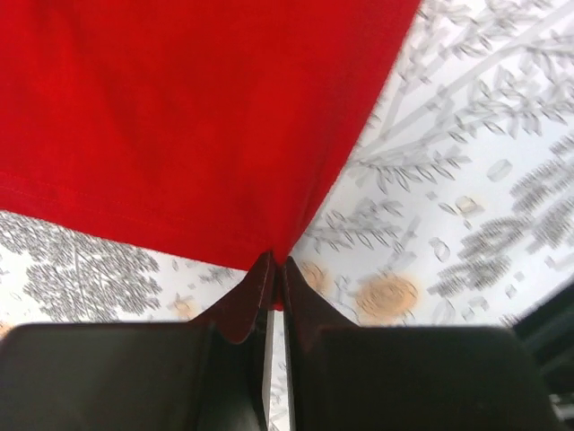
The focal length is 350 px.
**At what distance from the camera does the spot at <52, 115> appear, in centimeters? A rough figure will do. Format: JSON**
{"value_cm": 13}

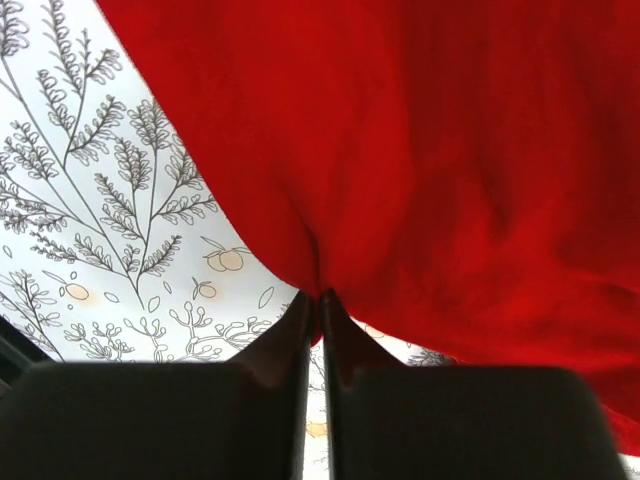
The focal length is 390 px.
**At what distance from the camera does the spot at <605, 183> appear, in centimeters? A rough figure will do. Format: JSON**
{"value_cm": 11}

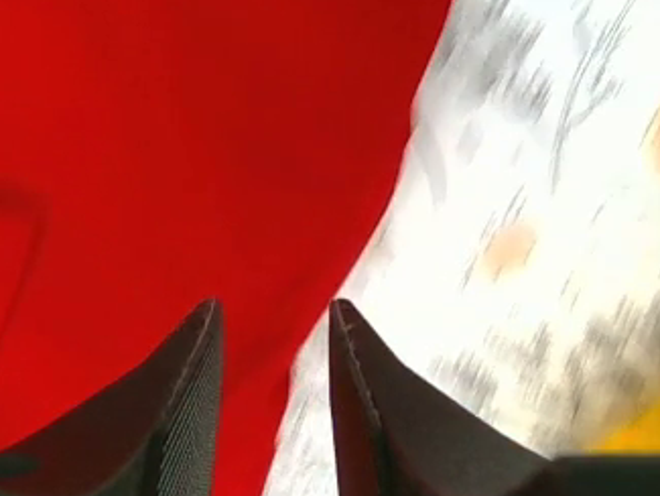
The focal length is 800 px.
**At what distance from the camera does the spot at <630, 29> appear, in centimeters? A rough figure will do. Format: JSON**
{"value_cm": 21}

